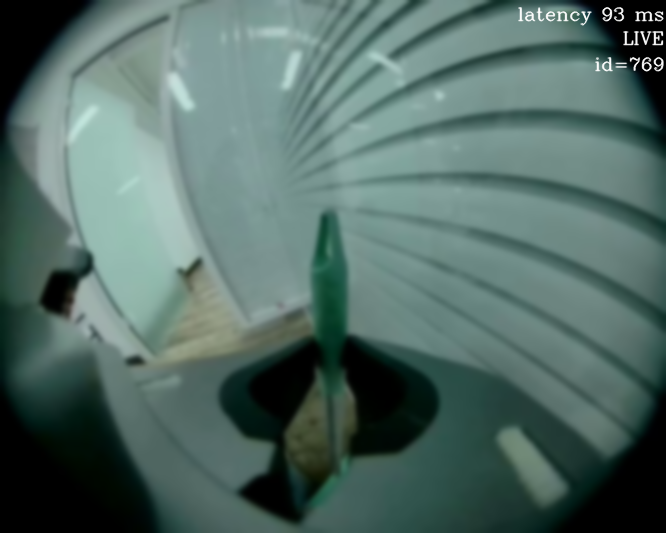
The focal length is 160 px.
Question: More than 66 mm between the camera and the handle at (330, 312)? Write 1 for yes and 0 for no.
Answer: 1

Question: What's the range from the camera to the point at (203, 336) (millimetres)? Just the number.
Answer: 927

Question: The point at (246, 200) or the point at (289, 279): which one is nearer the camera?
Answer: point at (246, 200)

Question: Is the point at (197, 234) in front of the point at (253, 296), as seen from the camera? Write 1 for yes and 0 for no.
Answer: 1

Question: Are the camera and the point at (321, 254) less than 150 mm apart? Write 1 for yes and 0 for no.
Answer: 1

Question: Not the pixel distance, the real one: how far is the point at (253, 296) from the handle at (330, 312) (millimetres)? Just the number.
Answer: 1025

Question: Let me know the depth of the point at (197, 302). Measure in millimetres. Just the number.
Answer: 1382

